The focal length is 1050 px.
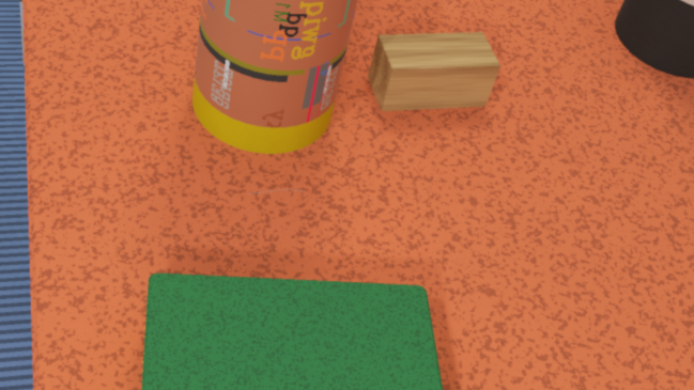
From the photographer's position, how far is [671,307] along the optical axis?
411mm

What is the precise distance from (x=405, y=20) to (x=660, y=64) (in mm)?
125

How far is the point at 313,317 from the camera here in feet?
1.118

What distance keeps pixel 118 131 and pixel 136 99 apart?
0.021 meters

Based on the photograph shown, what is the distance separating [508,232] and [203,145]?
12.8 cm

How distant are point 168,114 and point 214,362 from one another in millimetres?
144

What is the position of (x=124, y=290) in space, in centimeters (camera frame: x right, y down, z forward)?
(-7.9, 3.4, 37.1)

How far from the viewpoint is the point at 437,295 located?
0.394m

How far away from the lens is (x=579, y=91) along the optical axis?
0.493 metres

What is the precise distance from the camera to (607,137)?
474mm

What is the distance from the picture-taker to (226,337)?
33.0cm

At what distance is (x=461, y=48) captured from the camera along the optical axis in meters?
0.458

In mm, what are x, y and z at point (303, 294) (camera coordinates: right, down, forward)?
(-14, 33, 346)

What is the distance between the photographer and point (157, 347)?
0.323 meters
